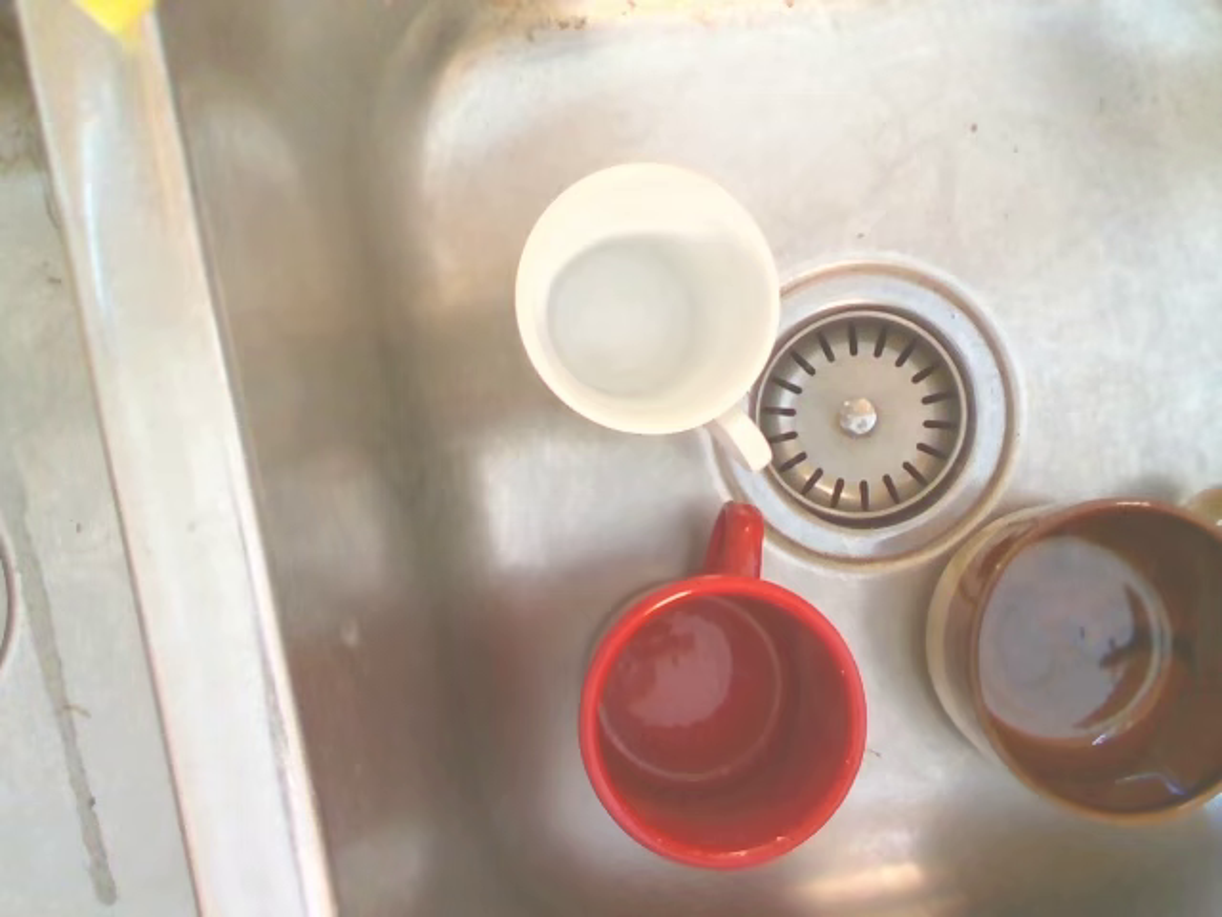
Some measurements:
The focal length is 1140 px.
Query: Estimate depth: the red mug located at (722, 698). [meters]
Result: That's 0.453 meters.
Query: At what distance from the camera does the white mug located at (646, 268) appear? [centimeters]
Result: Depth: 43.0 centimeters.
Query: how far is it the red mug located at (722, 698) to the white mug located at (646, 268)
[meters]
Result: Straight line: 0.171 meters.
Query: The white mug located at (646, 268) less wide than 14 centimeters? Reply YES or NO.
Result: YES
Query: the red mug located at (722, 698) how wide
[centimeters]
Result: Just about 9.4 centimeters.
